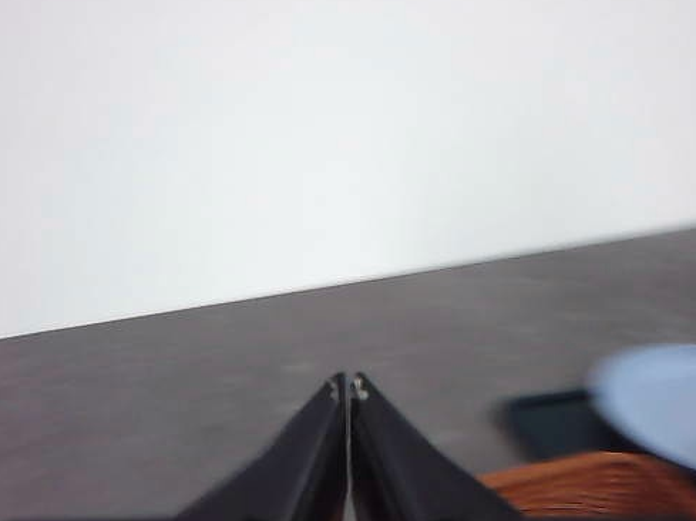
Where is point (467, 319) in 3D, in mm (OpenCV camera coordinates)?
(139, 69, 749)

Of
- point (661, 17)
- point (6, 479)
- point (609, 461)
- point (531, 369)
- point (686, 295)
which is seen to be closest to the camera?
point (609, 461)

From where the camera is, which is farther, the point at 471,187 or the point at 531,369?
the point at 471,187

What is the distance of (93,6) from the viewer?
0.666 meters

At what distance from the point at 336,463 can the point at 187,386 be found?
1.885 ft

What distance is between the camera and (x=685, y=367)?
615mm

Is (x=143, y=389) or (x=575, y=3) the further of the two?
(x=575, y=3)

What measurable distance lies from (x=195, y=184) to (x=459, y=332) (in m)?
0.351

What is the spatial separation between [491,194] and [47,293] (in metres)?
0.575

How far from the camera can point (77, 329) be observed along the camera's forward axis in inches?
30.96

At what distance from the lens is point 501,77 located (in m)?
0.815

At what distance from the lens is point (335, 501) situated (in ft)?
0.372

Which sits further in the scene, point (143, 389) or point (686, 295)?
point (686, 295)

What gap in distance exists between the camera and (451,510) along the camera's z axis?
80 millimetres

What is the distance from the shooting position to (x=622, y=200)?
937mm

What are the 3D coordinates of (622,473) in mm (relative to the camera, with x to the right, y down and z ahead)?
(181, 141, 428)

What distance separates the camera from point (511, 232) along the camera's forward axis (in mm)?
909

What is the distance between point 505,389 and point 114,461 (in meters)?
0.358

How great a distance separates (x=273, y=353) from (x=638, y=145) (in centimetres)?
58.8

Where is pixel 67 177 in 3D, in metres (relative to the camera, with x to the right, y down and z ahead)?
(-0.311, -0.093, 0.721)

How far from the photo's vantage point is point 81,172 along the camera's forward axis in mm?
723

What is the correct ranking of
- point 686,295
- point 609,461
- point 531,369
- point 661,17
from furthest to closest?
point 661,17 > point 686,295 > point 531,369 > point 609,461

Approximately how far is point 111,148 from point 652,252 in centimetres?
70.9
